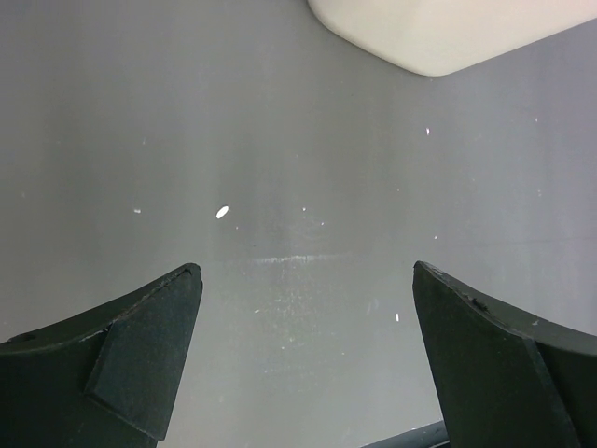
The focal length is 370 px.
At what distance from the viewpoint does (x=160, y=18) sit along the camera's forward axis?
0.262 m

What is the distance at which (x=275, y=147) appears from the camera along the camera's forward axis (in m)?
0.299

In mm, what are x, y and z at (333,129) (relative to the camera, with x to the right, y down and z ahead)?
(26, -84, 320)

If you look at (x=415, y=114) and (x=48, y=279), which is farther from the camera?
(x=415, y=114)

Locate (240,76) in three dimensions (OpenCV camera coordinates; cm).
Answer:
(-5.0, -11.7, 28.6)

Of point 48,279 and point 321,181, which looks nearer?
point 48,279

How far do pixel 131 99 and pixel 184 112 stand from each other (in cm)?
3.6

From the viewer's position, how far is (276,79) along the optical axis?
29.8 centimetres

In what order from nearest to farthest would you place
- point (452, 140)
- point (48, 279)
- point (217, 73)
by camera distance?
point (48, 279) → point (217, 73) → point (452, 140)

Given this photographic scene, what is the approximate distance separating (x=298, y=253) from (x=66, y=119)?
7.64 inches

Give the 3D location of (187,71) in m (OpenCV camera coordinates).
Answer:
(-0.086, -0.114, 0.270)

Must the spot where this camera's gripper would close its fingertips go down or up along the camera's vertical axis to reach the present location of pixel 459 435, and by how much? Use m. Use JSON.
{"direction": "down", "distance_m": 0.041}

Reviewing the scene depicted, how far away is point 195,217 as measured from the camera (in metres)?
0.275

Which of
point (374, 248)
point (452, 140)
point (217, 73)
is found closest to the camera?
point (217, 73)

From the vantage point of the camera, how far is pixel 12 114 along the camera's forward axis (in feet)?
0.750

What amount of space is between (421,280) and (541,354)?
0.072m

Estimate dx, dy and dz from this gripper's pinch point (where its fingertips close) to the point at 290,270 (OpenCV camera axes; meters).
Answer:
(-0.012, 0.019, 0.158)

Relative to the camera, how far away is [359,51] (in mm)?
329

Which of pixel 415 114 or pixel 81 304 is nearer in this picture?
pixel 81 304

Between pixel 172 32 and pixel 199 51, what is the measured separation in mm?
22

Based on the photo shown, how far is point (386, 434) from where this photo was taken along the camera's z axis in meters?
0.353

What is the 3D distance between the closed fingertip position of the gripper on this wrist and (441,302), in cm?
5.5

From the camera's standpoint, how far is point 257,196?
294 millimetres

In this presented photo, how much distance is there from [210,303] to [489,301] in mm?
224

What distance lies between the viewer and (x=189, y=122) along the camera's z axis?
27.2cm

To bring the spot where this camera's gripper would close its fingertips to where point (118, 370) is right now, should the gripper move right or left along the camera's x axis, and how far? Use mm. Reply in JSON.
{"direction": "left", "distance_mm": 45}

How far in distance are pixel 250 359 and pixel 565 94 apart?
0.484m
